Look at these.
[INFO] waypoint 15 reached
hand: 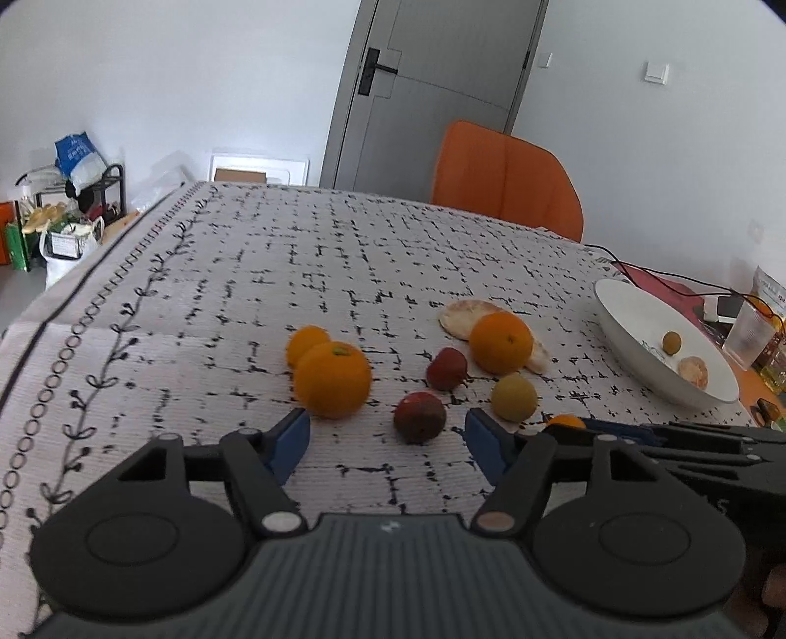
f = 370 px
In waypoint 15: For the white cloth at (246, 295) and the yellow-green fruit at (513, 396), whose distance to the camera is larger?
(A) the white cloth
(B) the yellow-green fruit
A
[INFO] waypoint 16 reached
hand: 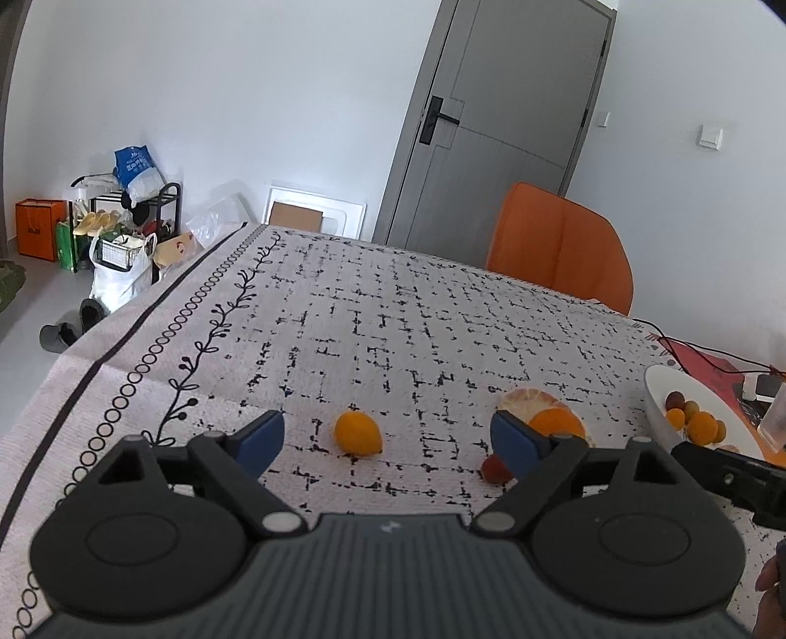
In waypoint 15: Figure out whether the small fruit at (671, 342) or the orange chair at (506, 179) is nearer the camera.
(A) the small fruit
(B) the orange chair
A
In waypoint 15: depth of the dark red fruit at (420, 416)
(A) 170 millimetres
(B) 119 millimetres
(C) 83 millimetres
A
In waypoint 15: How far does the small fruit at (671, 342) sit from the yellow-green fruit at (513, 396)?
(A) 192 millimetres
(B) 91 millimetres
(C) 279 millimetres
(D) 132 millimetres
C
